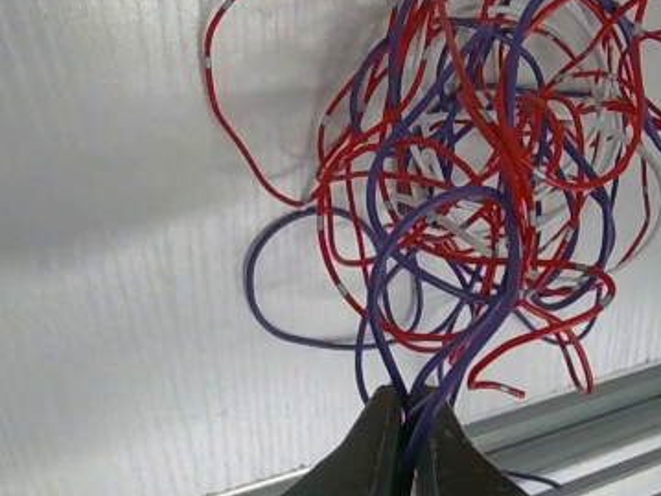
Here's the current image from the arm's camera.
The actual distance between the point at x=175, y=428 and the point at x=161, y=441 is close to 0.6 centimeters.
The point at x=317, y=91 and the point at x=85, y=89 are 5.7 centimeters apart.
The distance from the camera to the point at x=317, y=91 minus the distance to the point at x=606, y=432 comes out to -10.0 centimeters.
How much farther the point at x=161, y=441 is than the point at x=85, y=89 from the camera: 3.9 centimeters.
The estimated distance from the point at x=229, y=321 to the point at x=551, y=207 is 10.7 centimeters.
